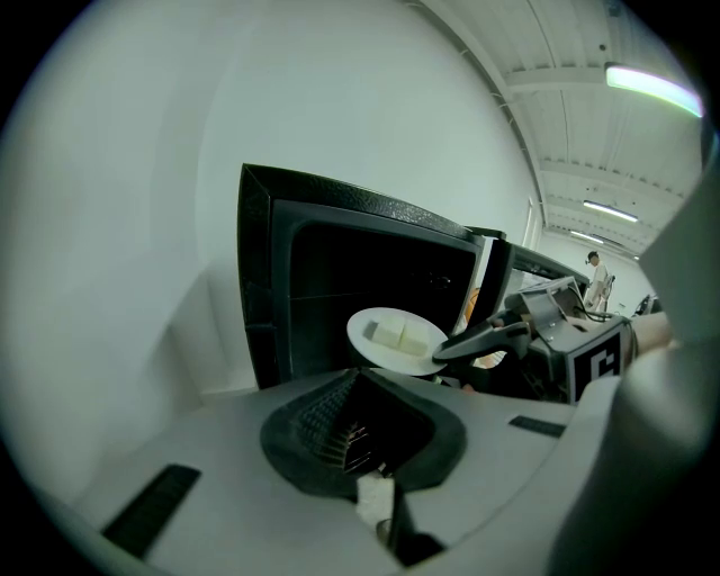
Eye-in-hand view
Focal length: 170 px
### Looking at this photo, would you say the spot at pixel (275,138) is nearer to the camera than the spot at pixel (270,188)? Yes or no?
No

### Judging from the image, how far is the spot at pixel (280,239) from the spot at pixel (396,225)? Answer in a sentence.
My estimate is 10 centimeters.

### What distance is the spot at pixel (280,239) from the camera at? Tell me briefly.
Approximately 10 centimeters.

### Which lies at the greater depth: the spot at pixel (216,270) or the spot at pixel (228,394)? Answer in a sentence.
The more distant is the spot at pixel (228,394).

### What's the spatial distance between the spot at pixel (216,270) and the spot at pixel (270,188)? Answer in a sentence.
The distance is about 52 centimeters.

